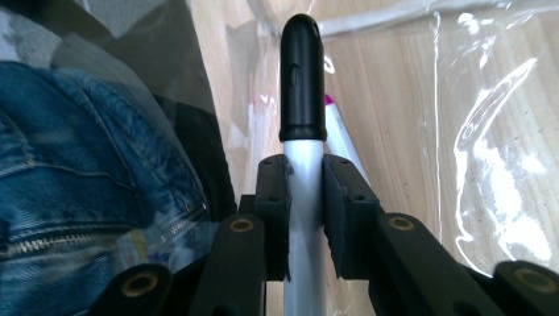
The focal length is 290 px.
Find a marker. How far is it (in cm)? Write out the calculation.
Location: (338, 141)
Endpoints: (330, 148), (349, 140)
Size in the image = √((349 − 330)² + (148 − 140)²) = 21 px
True size ≈ 1.4 cm
Distance = focal length × true size ÷ size in the image = 290 × 1.4 ÷ 21 = 19.3 cm
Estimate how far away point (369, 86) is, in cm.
19.2
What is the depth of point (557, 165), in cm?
17.5
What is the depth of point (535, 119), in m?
0.18
